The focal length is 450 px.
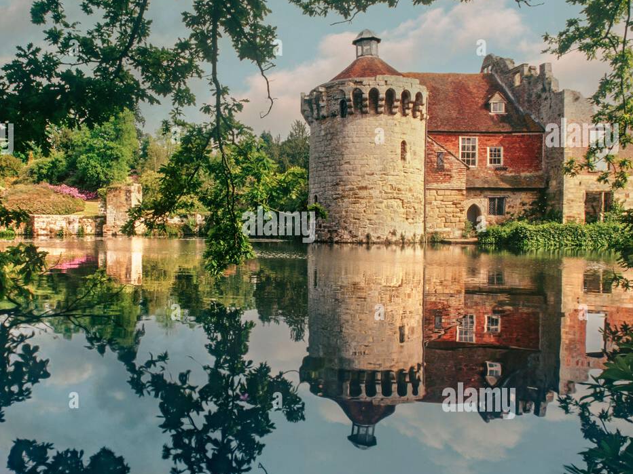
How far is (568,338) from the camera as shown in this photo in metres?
4.16

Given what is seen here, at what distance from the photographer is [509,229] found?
64.4 ft

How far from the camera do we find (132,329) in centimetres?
376

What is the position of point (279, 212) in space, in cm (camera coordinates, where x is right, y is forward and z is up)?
(-38, 451, 24)

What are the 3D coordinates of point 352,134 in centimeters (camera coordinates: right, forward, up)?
(157, 2059, 455)

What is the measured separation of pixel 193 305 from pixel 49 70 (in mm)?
2673

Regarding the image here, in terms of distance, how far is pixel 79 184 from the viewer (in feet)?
51.9

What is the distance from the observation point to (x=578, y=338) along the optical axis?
13.7ft

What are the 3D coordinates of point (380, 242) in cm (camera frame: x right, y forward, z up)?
(267, 1943, -25)

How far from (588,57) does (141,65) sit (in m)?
4.43

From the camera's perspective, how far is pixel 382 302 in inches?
221

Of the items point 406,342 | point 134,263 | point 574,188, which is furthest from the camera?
point 574,188

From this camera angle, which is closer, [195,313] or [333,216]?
[195,313]

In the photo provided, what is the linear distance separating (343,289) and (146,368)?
4142 millimetres

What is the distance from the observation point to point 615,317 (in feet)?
16.5

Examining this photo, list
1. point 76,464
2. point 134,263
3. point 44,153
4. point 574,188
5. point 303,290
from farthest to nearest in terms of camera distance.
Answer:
1. point 574,188
2. point 134,263
3. point 303,290
4. point 44,153
5. point 76,464

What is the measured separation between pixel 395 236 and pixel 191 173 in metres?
16.3

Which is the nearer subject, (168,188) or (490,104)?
(168,188)

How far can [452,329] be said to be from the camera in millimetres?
4480

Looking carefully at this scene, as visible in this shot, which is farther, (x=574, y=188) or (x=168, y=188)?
(x=574, y=188)

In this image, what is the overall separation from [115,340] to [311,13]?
157 inches

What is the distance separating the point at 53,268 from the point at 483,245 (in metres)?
17.5

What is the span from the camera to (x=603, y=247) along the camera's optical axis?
1754 centimetres
